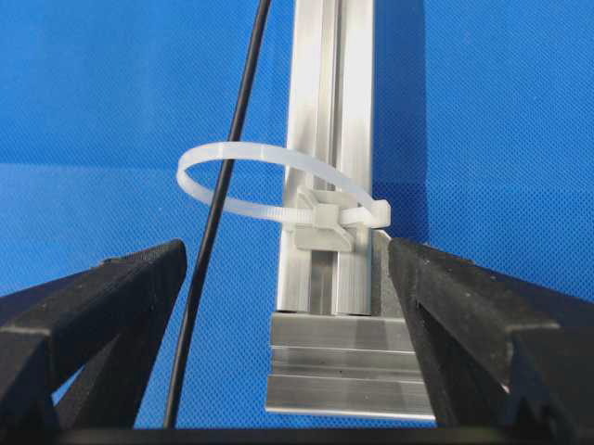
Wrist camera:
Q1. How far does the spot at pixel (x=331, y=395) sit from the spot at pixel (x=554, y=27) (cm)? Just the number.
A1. 18.1

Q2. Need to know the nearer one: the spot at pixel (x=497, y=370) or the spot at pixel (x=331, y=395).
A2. spot at pixel (x=497, y=370)

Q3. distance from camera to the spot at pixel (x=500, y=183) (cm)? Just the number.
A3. 22.9

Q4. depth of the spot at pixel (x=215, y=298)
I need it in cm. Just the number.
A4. 22.0

